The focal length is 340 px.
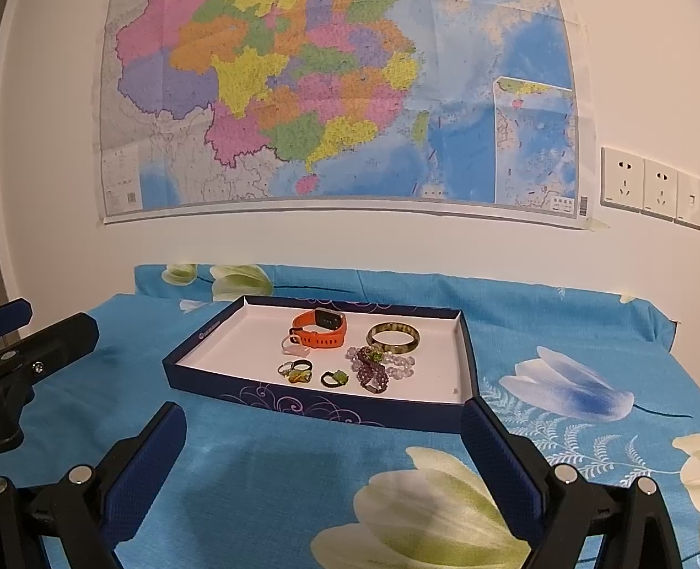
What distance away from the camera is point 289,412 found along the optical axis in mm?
276

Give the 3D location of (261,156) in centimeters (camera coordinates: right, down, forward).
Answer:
(-13.7, -20.5, 49.9)

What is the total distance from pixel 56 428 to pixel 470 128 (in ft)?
2.018

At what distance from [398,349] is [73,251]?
86.6 cm

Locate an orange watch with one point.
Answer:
[322,329]

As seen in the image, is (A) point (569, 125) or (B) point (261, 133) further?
(B) point (261, 133)

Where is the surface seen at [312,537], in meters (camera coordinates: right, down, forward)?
(-0.020, 0.153, 0.163)

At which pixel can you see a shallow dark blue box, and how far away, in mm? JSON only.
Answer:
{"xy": [264, 395], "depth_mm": 274}

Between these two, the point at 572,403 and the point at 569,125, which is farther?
the point at 569,125

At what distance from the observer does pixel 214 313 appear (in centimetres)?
46.7

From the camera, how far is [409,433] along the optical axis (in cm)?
25.3

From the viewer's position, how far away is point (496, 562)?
0.135 m

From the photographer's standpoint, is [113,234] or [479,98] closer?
[479,98]

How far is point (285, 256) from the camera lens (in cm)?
54.5

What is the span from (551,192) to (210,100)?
1.834 ft

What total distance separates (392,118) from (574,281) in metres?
0.366

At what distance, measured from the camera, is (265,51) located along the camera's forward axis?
43.5 centimetres

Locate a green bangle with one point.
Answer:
(392, 338)

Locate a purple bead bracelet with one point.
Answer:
(375, 367)

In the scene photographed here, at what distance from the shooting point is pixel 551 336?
15.54 inches

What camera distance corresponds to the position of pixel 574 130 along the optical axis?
0.378 meters
